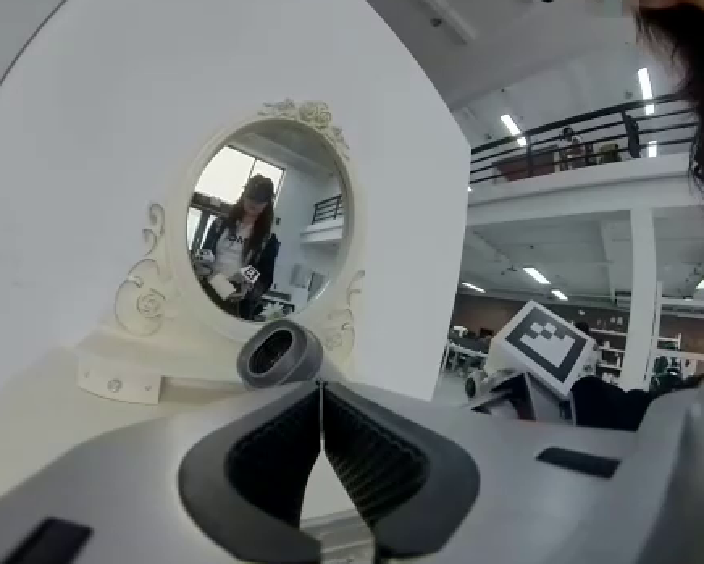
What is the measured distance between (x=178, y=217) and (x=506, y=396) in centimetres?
61.2

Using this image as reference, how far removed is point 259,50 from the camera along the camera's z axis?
50.9 cm

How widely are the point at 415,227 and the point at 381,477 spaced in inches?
34.93

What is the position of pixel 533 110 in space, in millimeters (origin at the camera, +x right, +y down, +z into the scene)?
(3257, -2885, 3163)

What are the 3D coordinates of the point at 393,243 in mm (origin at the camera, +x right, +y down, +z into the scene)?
(141, -131, 817)

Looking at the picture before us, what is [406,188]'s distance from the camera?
0.85 m

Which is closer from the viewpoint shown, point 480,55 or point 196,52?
point 196,52

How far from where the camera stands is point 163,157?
1.422ft

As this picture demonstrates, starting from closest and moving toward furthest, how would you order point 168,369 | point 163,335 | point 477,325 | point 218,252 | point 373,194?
point 168,369
point 163,335
point 218,252
point 373,194
point 477,325

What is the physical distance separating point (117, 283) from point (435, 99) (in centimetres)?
139.7

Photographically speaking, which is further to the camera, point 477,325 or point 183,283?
point 477,325

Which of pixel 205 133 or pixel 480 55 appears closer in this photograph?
pixel 205 133

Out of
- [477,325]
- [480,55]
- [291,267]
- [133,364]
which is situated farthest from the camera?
[477,325]

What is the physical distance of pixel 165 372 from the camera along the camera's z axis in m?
0.36

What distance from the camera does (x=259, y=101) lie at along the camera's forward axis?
0.54m

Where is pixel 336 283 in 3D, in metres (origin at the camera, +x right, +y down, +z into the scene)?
(-0.043, 0.005, 0.687)

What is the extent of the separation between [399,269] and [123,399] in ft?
2.72

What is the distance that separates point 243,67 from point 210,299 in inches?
25.63

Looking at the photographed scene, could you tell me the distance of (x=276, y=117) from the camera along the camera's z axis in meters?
0.53

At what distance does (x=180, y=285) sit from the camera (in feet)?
1.51

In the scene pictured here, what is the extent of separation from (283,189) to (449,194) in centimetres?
76.1

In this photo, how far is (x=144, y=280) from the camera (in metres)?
0.42

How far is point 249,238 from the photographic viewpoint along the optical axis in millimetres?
583
